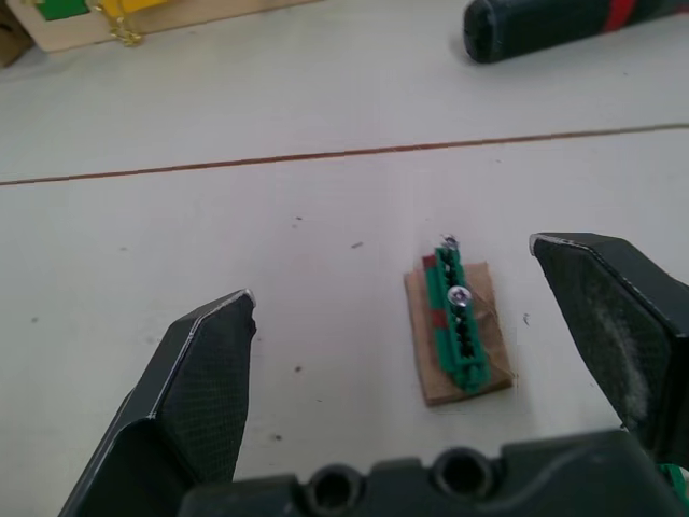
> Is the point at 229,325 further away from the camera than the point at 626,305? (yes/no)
yes
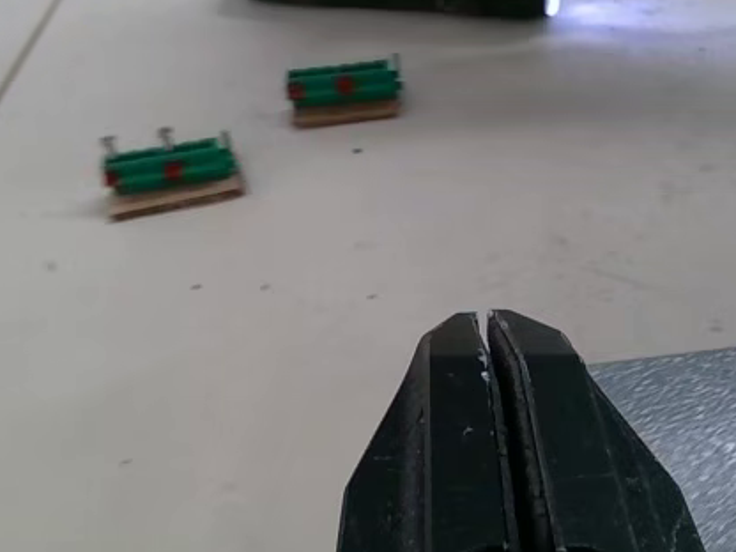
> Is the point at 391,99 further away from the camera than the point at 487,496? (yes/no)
yes
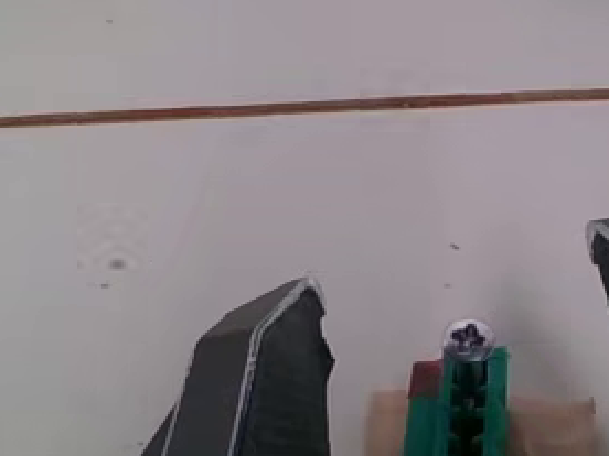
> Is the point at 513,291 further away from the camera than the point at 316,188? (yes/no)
no
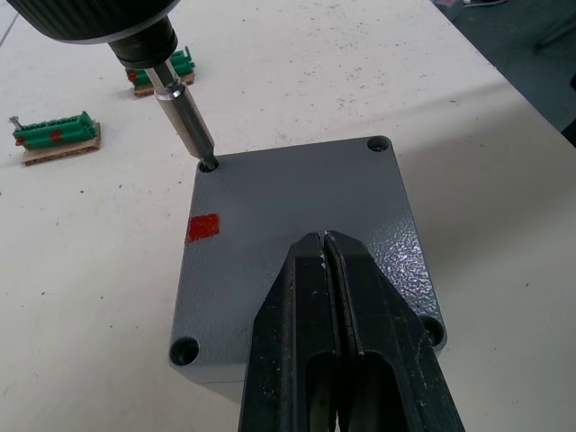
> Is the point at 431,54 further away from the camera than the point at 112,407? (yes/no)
yes
